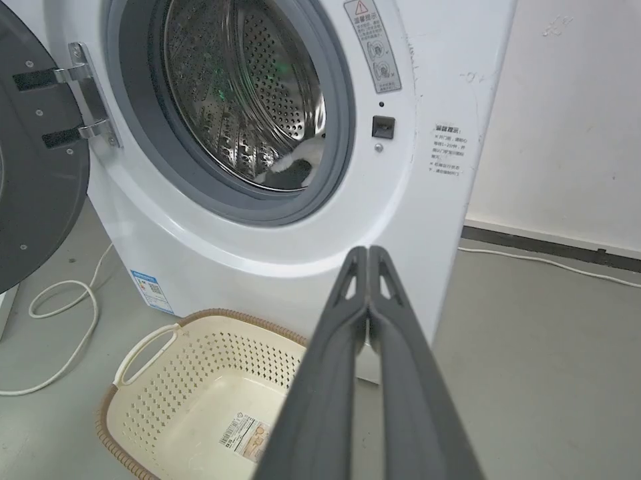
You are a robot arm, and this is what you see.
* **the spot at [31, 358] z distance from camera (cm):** 72.0
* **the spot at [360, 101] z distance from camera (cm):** 32.1
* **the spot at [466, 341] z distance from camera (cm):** 66.0
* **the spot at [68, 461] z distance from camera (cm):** 55.4
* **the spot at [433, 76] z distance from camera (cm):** 26.3
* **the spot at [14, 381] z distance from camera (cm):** 67.9
